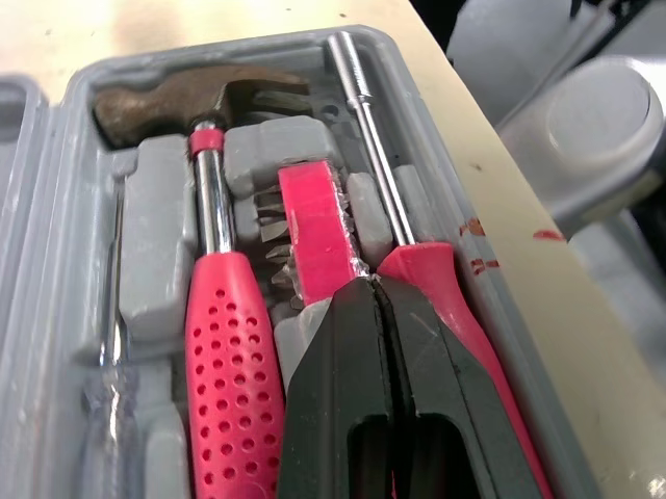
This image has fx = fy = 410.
What distance is the surface at (561, 458) from the camera at? -> 8.1 cm
What distance is the surface at (434, 383) from the camera at? -> 6.1 cm
What distance is the surface at (364, 334) from the camera at? -> 7.2 cm
What distance is the surface at (274, 75) from the camera at? -> 13.3 cm
What distance is the surface at (215, 22) from the camera at? -> 17.1 cm
What distance is the surface at (91, 377) from the camera at? -> 8.9 cm
Depth reading at the surface at (427, 110)? -> 12.9 cm
